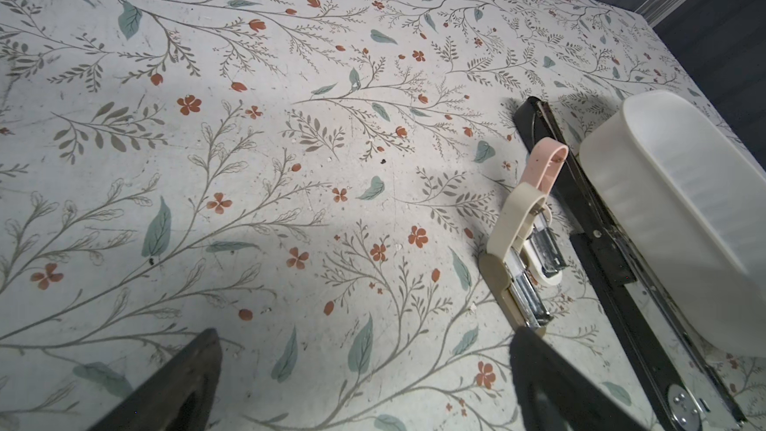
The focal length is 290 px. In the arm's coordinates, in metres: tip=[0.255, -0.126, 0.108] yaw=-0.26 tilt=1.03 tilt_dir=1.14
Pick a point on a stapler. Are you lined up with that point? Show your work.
Stapler: at (598, 240)
Where the gripper would land if lowered vertically: (315, 356)
Gap right in the picture ≈ 0.245 m
Gap up in the picture ≈ 0.084 m
Picture right, in the arm's axes = (cos(yaw), sin(yaw)) = (cos(-0.26), sin(-0.26)) = (0.966, -0.257)
Picture up, in the arm's axes = (-sin(yaw), cos(yaw)) = (0.257, 0.966)
Move = gap right × picture right + gap up × picture up = 0.245 × (0.966, -0.257) + 0.084 × (0.257, 0.966) = (0.258, 0.018) m
Target = tip + move = (0.255, -0.126) + (0.258, 0.018) = (0.513, -0.108) m
Length of the move = √(0.258² + 0.018²) = 0.259 m
Lined up (within 0.02 m)? 0.259 ≥ 0.02, so no
